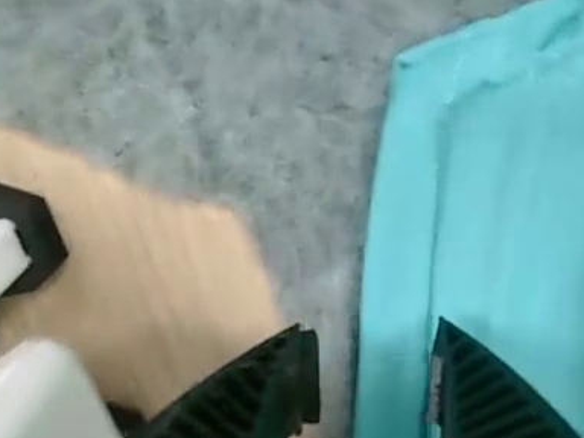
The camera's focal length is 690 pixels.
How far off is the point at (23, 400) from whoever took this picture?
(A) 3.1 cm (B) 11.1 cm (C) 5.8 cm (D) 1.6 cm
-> B
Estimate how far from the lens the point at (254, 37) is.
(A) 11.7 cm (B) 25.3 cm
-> A
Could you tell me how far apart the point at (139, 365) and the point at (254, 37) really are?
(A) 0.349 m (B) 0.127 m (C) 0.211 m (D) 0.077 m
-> D
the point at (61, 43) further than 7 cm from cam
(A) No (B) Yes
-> B
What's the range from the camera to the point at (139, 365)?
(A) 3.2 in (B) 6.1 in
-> B
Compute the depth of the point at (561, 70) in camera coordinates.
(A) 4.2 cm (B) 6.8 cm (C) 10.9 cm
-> C
